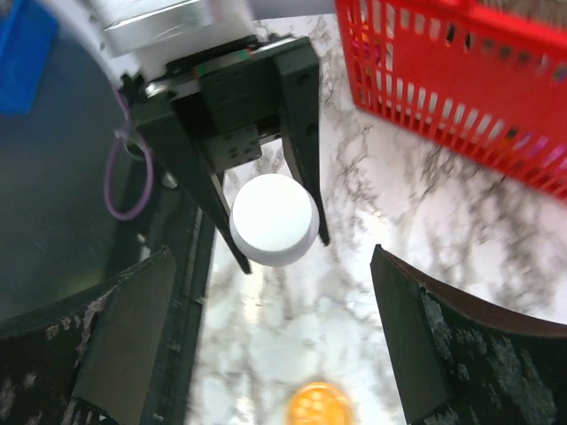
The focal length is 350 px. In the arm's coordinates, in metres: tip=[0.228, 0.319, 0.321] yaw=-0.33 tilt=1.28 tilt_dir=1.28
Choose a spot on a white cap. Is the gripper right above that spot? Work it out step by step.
White cap: pixel (275, 216)
Where the gripper would land: (314, 326)
Error right in the picture ≈ 0.000 m
Error up in the picture ≈ 0.024 m
Picture right, in the arm's axes = (cos(yaw), sin(yaw)) = (cos(-0.33), sin(-0.33)) = (0.946, -0.324)
Picture up, in the arm's axes = (-sin(yaw), cos(yaw)) = (0.324, 0.946)
Move = error right × picture right + error up × picture up = 0.000 × (0.946, -0.324) + 0.024 × (0.324, 0.946) = (0.008, 0.023) m
Target = tip + move = (0.228, 0.319) + (0.008, 0.023) = (0.236, 0.342) m
Length of the move = √(0.008² + 0.023²) = 0.024 m
Lined up (within 0.02 m)? 0.024 ≥ 0.02, so no
